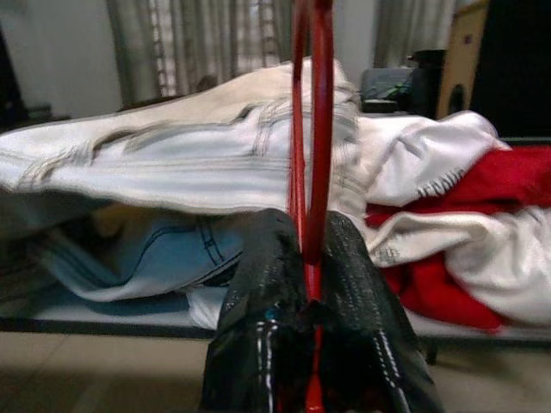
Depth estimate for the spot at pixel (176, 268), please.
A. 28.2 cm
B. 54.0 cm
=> A
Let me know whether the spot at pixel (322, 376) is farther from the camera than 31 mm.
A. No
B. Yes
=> B
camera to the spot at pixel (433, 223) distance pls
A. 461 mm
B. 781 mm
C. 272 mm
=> C
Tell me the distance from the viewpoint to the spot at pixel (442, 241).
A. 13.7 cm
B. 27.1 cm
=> B
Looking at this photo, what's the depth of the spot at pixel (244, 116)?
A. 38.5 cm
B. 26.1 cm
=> B
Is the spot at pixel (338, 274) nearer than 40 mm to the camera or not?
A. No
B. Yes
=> A
